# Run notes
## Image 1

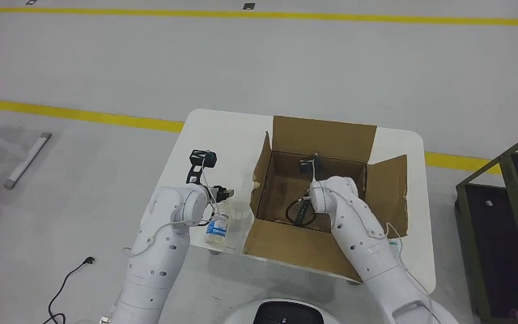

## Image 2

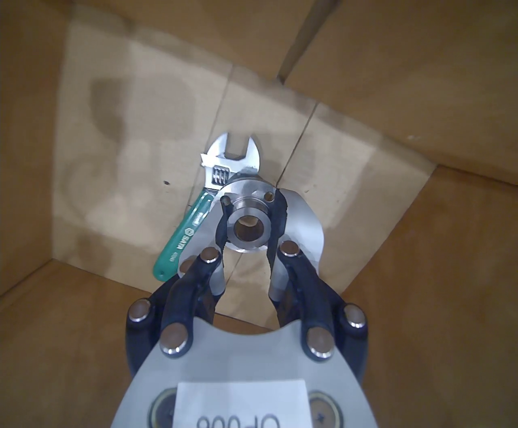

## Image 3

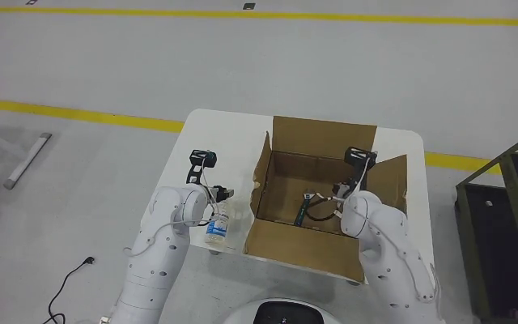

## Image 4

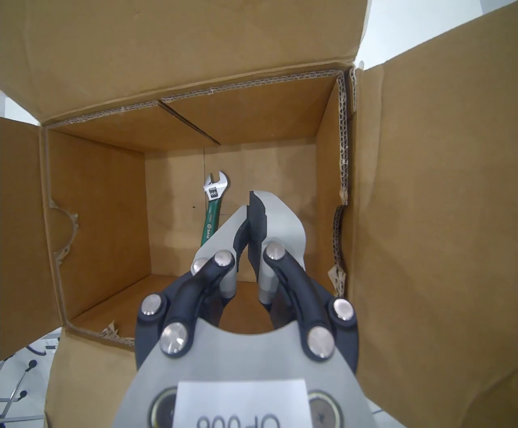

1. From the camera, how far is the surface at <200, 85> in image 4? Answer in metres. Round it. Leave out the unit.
0.15
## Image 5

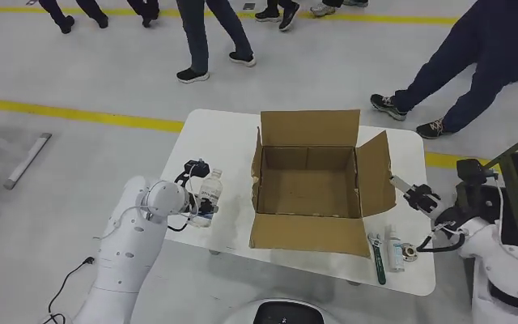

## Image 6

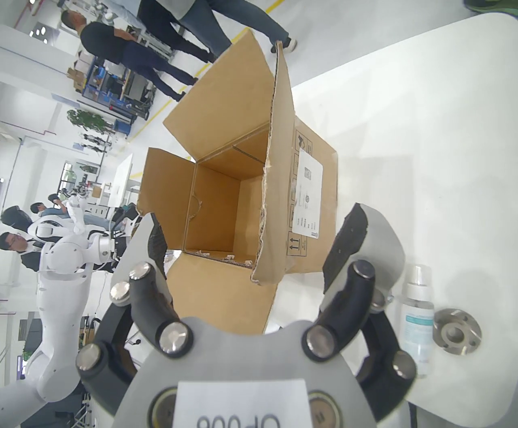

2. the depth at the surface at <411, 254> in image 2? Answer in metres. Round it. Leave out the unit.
0.14
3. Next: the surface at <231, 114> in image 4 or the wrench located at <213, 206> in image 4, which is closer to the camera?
surface at <231, 114> in image 4
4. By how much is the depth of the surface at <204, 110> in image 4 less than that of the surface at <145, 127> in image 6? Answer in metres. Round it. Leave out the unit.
4.30
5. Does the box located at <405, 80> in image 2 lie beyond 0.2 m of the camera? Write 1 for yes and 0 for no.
0
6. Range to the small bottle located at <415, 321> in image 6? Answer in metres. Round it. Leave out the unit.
0.23
